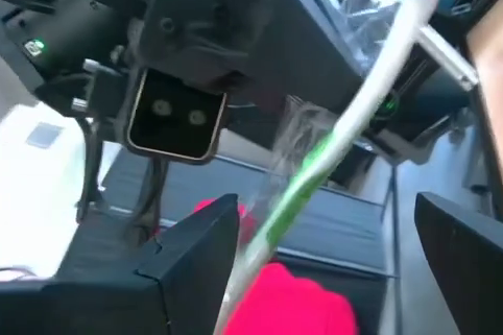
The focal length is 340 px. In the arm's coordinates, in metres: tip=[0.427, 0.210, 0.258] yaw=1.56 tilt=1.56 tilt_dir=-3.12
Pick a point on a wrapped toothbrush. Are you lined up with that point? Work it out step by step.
Wrapped toothbrush: pixel (320, 169)
Going straight down, the gripper lands at: (333, 204)
Offset right in the image ≈ 0.016 m (measured parallel to the ground, though from here the point appears left of the landing spot)
Offset up in the image ≈ -0.014 m (measured parallel to the ground, though from here the point appears above the landing spot)
Image right, in the arm's axes = (cos(yaw), sin(yaw)) = (cos(1.56), sin(1.56)) = (0.011, 1.000)
Image up, in the arm's axes = (-sin(yaw), cos(yaw)) = (-1.000, 0.011)
Move = offset right · image right + offset up · image up = 0.016 · (0.011, 1.000) + (-0.014) · (-1.000, 0.011) = (0.014, 0.016) m
New position = tip + move = (0.427, 0.210) + (0.014, 0.016) = (0.441, 0.226) m
Distance to move = √(0.014² + 0.016²) = 0.021 m
Lined up (within 0.02 m)? 0.021 ≥ 0.02, so no
